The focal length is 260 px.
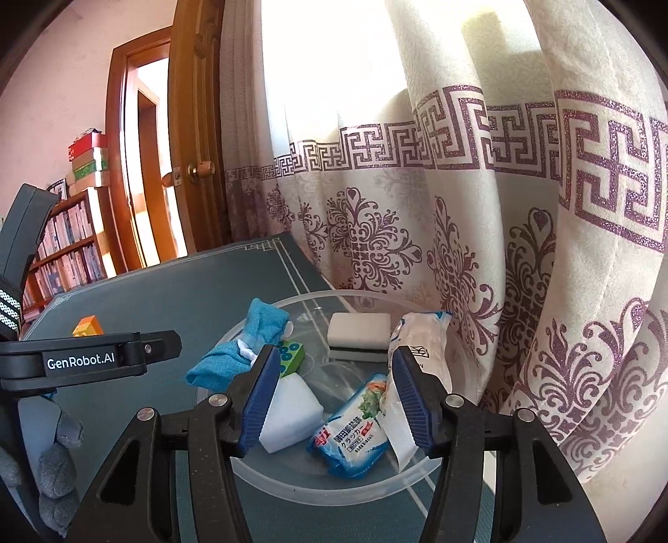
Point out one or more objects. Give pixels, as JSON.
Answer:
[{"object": "clear bowl", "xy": [459, 364]}]

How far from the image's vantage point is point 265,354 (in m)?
0.11

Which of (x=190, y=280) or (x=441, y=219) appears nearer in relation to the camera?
(x=441, y=219)

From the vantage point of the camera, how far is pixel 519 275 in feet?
0.49

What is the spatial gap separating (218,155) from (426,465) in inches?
43.59

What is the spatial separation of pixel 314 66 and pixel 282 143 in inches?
10.07

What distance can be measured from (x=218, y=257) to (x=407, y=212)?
17.06 inches

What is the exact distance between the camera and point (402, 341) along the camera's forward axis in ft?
0.57

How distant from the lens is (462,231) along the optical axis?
14.4 cm

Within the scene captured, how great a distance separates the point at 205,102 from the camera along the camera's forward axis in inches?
27.07

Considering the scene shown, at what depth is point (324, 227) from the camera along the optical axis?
389 mm

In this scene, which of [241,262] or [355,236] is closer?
[355,236]

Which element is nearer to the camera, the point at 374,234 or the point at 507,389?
the point at 507,389

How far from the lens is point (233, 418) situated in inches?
2.70

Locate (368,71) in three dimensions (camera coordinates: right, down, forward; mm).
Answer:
(36, -228, 206)

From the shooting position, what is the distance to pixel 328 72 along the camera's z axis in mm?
233

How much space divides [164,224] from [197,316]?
7.558ft

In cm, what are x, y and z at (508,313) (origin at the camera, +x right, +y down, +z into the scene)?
(13.8, 2.3, 16.9)
